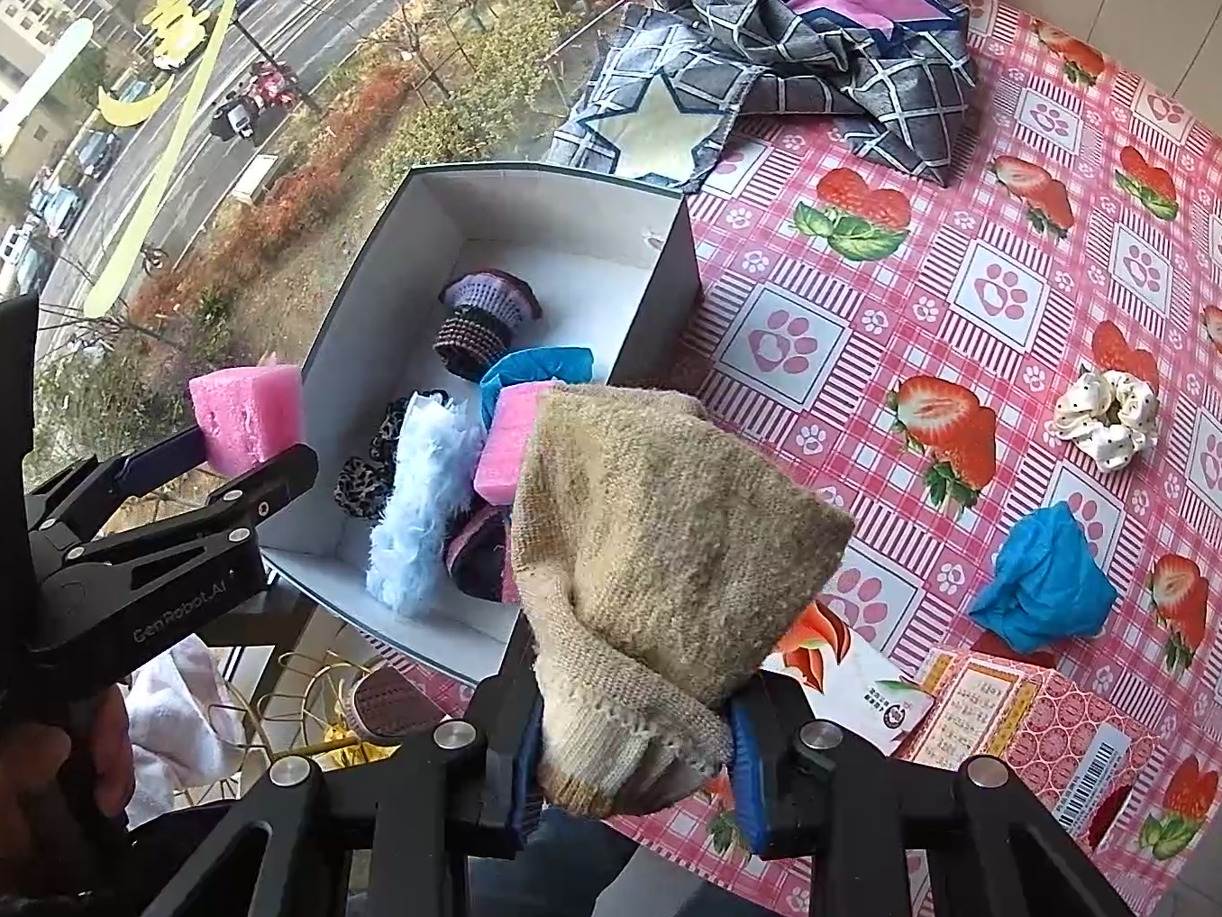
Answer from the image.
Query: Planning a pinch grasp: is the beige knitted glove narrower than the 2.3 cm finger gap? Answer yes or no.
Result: no
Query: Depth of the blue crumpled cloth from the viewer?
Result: The blue crumpled cloth sits about 24.0 cm away.
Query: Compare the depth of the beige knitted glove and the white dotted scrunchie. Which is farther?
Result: The white dotted scrunchie, I'd say.
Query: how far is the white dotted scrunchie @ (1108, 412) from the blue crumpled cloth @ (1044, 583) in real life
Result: Estimated: 13.8 cm.
